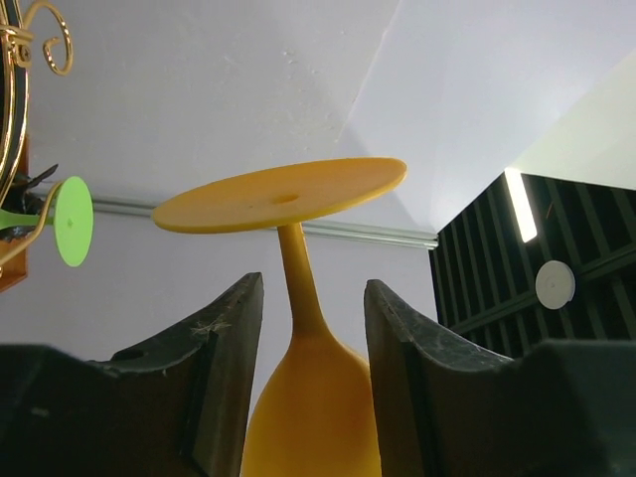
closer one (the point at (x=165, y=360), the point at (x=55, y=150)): The point at (x=165, y=360).
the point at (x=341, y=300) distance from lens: 90.3 cm.
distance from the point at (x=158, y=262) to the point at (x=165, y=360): 81.6 cm.
